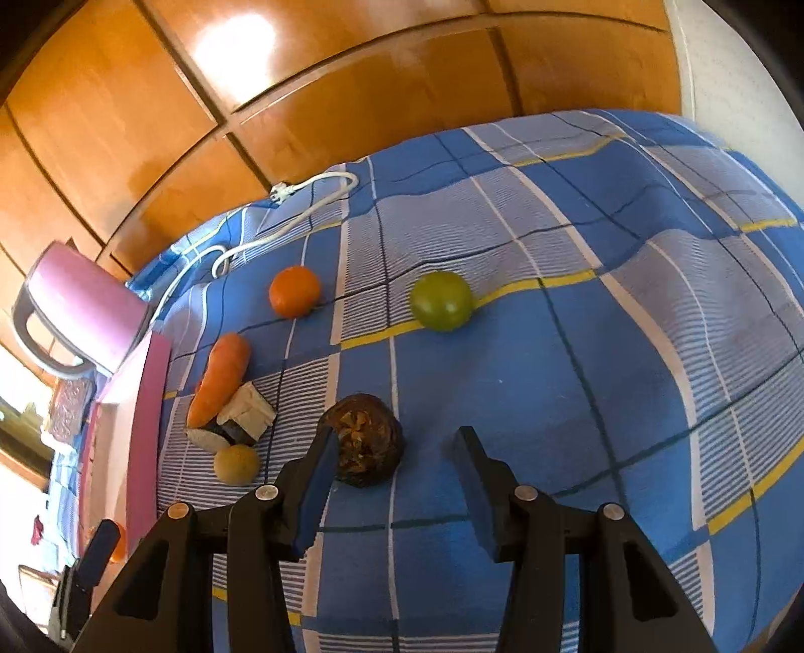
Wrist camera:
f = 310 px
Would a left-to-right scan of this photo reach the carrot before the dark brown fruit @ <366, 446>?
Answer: yes
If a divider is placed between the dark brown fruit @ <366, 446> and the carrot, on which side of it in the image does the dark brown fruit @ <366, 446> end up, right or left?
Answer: right
